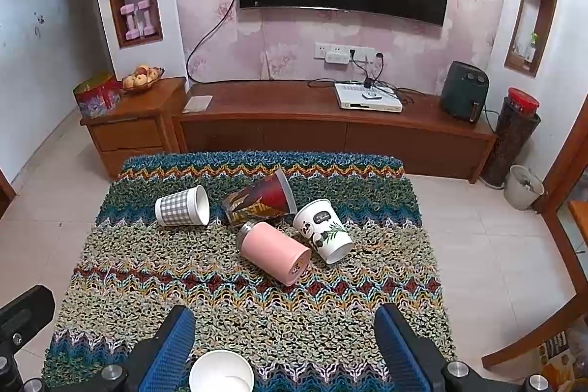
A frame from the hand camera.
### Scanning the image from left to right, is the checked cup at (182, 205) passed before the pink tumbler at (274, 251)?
Yes.

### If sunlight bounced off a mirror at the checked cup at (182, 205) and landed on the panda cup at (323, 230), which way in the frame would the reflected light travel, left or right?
Right.

